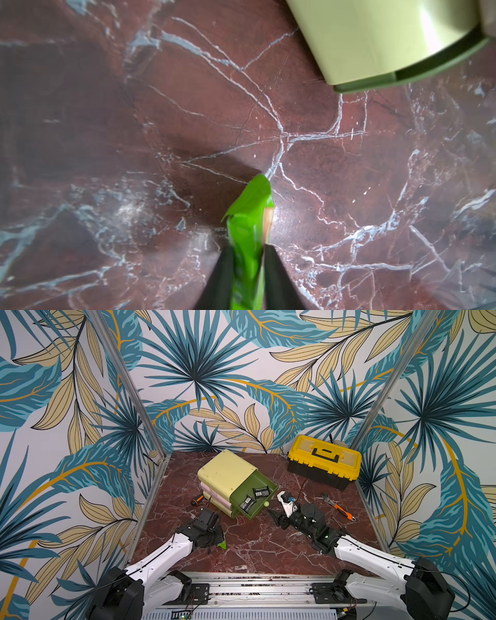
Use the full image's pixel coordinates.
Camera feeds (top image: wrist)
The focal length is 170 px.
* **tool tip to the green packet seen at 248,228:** 2.2 cm
